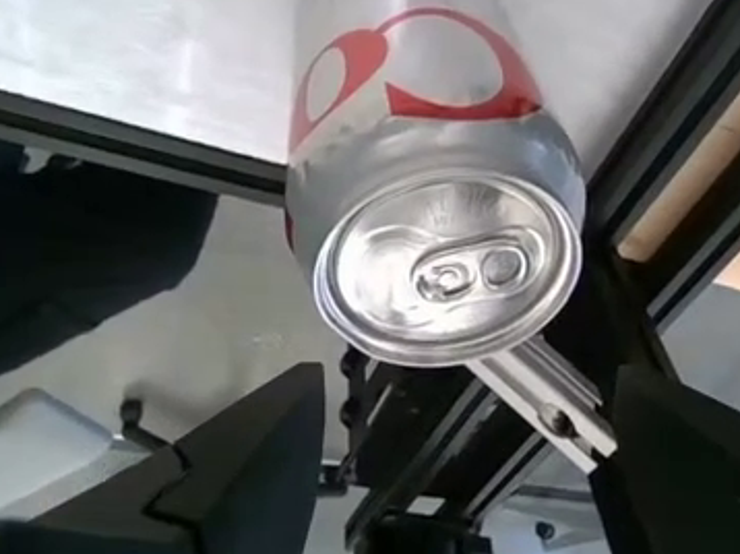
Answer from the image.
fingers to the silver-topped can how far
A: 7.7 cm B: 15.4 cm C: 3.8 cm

C

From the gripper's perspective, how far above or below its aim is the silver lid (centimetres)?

Up by 1.2 cm

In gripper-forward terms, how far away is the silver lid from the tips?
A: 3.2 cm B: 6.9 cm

A

